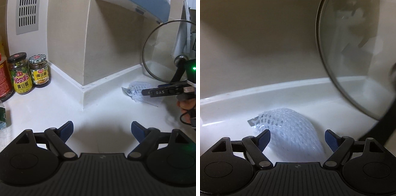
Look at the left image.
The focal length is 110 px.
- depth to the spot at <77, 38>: 22 centimeters
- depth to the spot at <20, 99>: 29 centimeters
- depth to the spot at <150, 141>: 7 centimeters
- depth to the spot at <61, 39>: 27 centimeters
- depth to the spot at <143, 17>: 29 centimeters
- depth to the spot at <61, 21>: 24 centimeters
